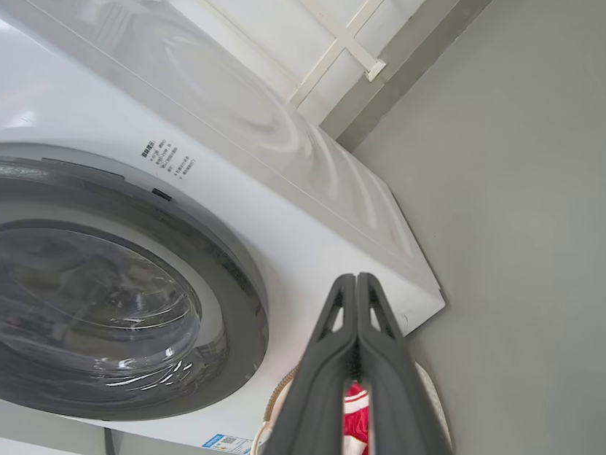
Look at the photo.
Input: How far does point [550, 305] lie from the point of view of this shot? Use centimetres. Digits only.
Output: 43.8
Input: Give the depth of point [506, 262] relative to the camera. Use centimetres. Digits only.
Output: 52.4
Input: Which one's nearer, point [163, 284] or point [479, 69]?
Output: point [163, 284]
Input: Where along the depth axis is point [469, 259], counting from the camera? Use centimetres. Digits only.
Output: 59.0
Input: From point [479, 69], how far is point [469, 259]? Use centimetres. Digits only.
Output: 53.4
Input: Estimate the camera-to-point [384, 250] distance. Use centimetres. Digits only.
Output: 54.6
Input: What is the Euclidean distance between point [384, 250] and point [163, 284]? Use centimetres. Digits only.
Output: 32.0
